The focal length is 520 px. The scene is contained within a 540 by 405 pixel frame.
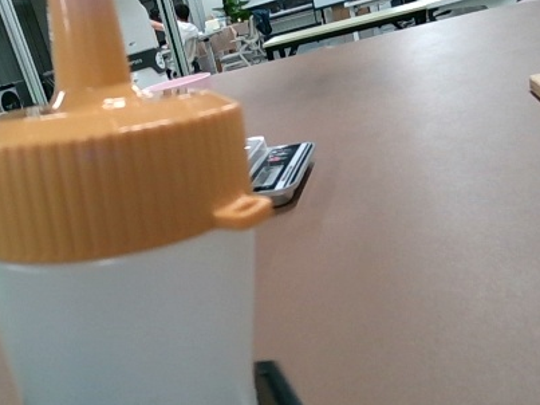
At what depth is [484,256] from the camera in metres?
0.325

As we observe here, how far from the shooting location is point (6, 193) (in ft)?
0.252

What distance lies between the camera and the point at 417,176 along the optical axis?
0.471 metres

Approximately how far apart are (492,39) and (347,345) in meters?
0.949

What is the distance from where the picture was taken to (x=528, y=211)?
36.7 cm

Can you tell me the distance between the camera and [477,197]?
0.404 m

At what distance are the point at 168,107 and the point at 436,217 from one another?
333mm

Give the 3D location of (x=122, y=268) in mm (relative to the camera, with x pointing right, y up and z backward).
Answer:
(-24, -11, -81)

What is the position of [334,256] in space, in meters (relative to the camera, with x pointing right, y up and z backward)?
(0.043, -0.037, -0.364)

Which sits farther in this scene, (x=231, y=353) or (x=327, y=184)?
(x=327, y=184)

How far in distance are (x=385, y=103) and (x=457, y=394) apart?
57.4 cm

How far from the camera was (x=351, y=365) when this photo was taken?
25.7 centimetres

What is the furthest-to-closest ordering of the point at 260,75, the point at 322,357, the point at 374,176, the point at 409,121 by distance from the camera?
the point at 260,75, the point at 409,121, the point at 374,176, the point at 322,357

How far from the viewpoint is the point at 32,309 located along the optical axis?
0.273ft

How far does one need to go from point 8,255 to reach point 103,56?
0.038 m

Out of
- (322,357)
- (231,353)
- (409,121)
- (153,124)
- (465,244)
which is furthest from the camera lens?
(409,121)

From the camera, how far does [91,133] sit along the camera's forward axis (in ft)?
0.250

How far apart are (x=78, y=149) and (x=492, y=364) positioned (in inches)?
8.74

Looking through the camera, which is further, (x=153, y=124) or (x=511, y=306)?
(x=511, y=306)

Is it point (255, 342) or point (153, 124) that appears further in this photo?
point (255, 342)

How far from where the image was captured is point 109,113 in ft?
0.266

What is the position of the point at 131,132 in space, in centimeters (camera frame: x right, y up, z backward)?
(-2.1, 1.1, -7.8)
